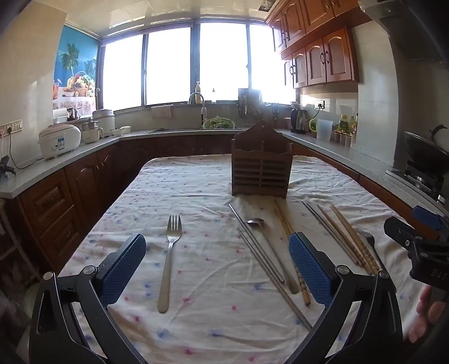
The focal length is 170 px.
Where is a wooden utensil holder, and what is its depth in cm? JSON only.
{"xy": [262, 154], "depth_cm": 38.6}
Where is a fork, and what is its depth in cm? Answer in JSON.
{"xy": [173, 228], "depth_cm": 30.9}
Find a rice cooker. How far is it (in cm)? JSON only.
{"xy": [105, 116], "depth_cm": 143.3}
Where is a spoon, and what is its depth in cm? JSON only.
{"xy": [258, 221], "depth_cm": 32.0}
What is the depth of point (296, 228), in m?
0.30
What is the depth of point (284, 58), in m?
1.52
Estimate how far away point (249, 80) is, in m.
1.83
